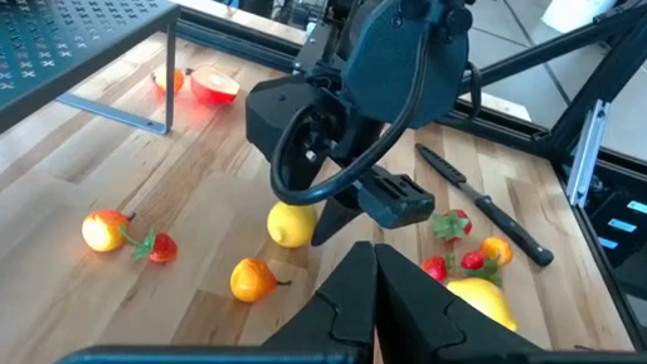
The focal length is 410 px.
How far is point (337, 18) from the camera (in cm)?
56.3
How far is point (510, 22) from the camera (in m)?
4.142
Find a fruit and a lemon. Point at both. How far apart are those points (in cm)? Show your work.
Fruit: pixel (102, 224), depth ≈ 30.0 cm
Lemon: pixel (290, 219), depth ≈ 35.2 cm
Gap in the image plane ≈ 13.4 cm
Depth gap = 35.2 - 30.0 = 5.2 cm
Straight-line distance = √(gap in the image plane² + depth gap²) = √(13.4² + 5.2²) = 14.4 cm
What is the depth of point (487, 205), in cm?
48.3
